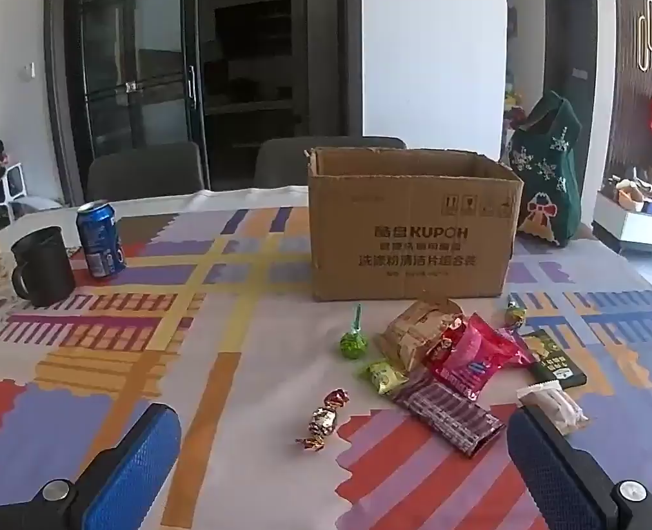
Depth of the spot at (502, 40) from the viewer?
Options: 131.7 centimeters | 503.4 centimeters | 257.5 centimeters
131.7 centimeters

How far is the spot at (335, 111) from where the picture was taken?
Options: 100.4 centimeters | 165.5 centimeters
165.5 centimeters

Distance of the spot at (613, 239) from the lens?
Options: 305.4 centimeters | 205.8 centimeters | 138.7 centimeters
205.8 centimeters

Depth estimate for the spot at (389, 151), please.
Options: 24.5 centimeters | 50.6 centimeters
50.6 centimeters

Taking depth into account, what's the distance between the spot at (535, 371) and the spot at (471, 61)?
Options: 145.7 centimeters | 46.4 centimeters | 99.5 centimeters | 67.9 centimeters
145.7 centimeters

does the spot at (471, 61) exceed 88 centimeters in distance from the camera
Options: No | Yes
Yes

